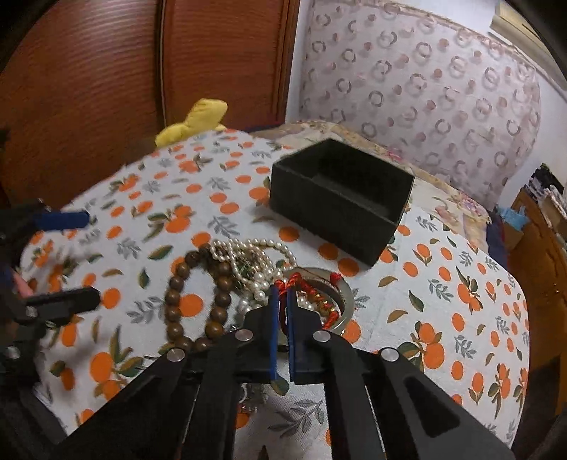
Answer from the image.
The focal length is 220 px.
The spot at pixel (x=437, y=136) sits 1371mm from the camera.
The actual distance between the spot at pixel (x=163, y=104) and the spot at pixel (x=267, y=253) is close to 800mm.
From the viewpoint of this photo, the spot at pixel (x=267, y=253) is 200mm away.
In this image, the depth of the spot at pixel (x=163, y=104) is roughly 620mm.
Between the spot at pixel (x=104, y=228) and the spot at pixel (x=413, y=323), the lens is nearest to the spot at pixel (x=413, y=323).
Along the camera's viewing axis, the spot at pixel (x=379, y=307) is 169mm out.
